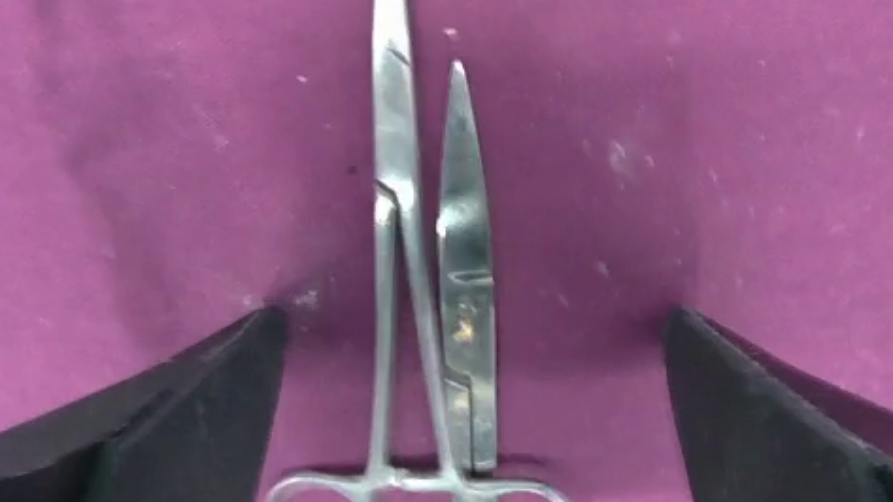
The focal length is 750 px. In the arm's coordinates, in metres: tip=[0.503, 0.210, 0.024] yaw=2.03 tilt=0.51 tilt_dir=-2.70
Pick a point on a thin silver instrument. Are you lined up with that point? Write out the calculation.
Thin silver instrument: at (459, 378)
Where the gripper would land: (470, 327)
Error right in the picture: about -0.002 m
Error up in the picture: about -0.013 m
Picture right, in the arm's axes = (cos(yaw), sin(yaw)) = (cos(2.03), sin(2.03)) = (-0.443, 0.896)
Picture up, in the arm's axes = (-sin(yaw), cos(yaw)) = (-0.896, -0.443)
Move = error right * picture right + error up * picture up = -0.002 * (-0.443, 0.896) + (-0.013) * (-0.896, -0.443) = (0.013, 0.004) m
Target = tip + move = (0.503, 0.210) + (0.013, 0.004) = (0.516, 0.214) m
Distance to move = sqrt(0.013^2 + 0.004^2) = 0.014 m
Lined up (within 0.02 m)? 0.014 < 0.02, so yes
